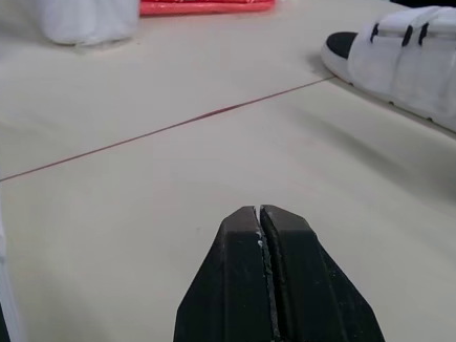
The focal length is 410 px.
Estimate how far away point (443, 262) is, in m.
0.191
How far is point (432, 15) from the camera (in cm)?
29.7
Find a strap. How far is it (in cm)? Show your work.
Location: (421, 57)
Edge pixels: (436, 6), (438, 114)
Span in pixels = sqrt((438 - 436)^2 + (114 - 6)^2) = 108 px
Real span ≈ 8.0 cm
Distance = focal length * real span / span in pixels = 410 * 8.0 / 108 = 30.4 cm
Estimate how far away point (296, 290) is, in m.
0.064
